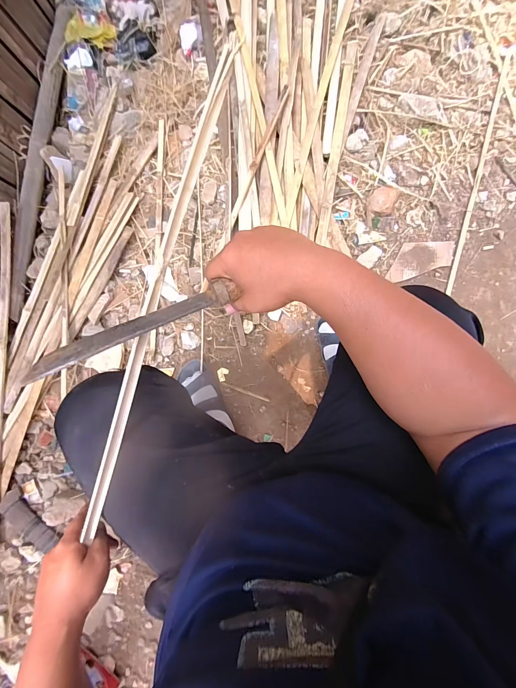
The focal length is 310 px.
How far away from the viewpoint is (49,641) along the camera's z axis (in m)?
0.327

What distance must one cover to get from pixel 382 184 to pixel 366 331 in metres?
0.664

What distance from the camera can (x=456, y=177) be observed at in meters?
0.754

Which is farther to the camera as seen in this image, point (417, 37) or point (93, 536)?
point (417, 37)

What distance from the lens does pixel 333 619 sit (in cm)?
23.3

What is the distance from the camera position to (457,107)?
76.2 cm

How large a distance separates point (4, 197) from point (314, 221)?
2.627 ft

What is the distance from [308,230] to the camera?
2.529ft

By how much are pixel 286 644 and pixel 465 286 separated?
2.649 ft

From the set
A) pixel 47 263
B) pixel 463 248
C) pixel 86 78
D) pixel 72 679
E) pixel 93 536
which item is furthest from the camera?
pixel 86 78

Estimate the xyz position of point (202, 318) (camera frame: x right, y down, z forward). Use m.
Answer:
(-0.145, -0.068, 0.819)

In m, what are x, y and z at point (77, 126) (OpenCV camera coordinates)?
(-0.520, -0.630, 0.910)

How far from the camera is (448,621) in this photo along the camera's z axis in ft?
0.589

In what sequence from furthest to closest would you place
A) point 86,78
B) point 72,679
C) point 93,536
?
point 86,78
point 93,536
point 72,679

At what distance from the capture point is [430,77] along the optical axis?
2.520ft

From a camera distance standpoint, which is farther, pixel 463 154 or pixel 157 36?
pixel 157 36

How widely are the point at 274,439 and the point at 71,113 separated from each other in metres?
1.107

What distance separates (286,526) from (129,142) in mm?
1016

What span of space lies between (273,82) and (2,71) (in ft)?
2.250

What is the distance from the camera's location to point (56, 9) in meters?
0.919

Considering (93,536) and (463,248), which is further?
(463,248)

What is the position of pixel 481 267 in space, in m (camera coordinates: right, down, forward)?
(0.562, -0.191, 0.748)

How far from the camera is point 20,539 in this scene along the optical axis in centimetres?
77.4
